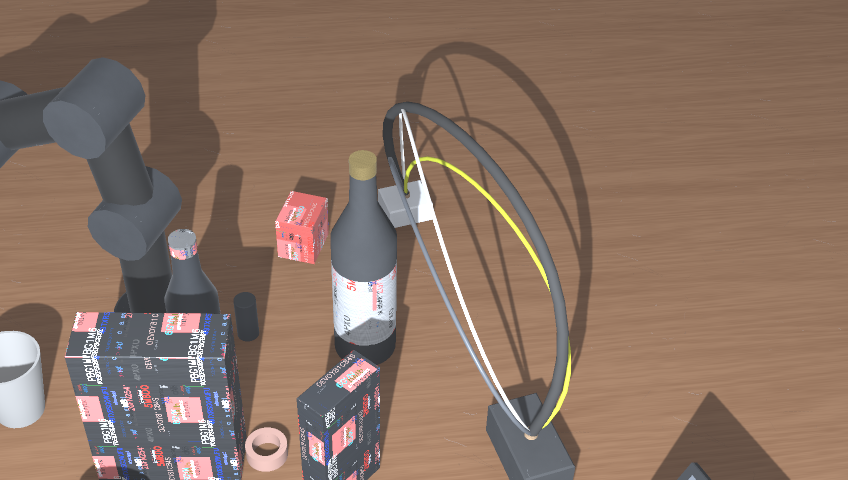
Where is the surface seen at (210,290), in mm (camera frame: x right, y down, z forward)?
(-239, 56, 1363)

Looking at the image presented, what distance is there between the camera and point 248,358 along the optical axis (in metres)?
1.49

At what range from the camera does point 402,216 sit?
1653 millimetres

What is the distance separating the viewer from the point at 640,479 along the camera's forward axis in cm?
138.1

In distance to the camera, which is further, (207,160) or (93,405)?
(207,160)

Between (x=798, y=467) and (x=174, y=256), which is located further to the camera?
(x=798, y=467)

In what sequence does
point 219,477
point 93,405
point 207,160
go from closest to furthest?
point 93,405
point 219,477
point 207,160

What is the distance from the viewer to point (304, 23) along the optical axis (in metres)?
2.01

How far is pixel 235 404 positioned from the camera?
51.45 inches

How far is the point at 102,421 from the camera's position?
128.8 cm

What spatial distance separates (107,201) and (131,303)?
0.550 ft

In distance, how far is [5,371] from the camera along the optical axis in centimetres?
142.1

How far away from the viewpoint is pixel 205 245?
1.63 meters

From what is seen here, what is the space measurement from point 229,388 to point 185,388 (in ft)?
0.15

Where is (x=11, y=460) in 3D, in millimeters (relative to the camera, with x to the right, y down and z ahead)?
(-467, 249, 1379)

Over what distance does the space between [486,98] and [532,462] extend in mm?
713

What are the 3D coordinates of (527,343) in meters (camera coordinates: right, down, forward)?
(0.129, 0.129, 1.523)

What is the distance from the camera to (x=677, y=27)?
2.03 meters

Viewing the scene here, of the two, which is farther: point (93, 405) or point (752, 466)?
point (752, 466)

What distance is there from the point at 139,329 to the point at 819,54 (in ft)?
4.11

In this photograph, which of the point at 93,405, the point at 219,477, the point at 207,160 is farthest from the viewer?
the point at 207,160

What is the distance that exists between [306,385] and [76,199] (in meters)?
0.47

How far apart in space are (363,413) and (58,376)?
0.42 metres
